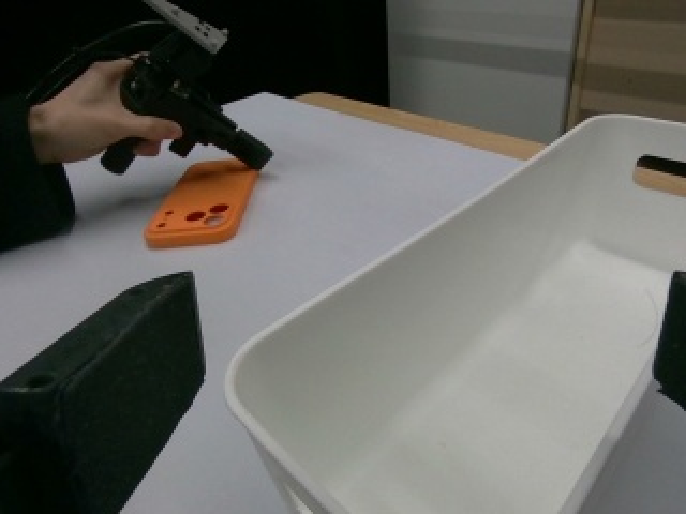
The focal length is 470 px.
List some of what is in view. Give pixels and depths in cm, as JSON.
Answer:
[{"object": "case", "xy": [198, 204], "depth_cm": 41.7}]

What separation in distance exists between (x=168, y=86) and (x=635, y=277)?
15.44 inches

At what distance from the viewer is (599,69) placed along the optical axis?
1.281 m

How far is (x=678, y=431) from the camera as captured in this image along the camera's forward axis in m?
0.197

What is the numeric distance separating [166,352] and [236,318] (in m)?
0.229

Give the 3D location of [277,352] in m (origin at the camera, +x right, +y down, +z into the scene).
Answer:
(-0.021, 0.031, 0.152)

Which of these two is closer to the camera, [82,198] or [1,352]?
[1,352]

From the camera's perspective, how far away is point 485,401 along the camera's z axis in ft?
0.731

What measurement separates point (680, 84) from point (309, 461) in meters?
1.422

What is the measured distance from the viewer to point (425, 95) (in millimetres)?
1720

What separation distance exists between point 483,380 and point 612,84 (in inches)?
54.22

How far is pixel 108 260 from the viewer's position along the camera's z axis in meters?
0.381

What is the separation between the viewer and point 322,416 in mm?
180

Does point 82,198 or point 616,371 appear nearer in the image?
point 616,371

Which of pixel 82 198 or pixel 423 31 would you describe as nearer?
pixel 82 198

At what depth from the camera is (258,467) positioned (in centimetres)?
21.4

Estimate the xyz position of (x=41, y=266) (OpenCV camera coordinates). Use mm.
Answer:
(-235, 8, 384)

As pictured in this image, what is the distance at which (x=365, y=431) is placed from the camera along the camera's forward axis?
203 millimetres
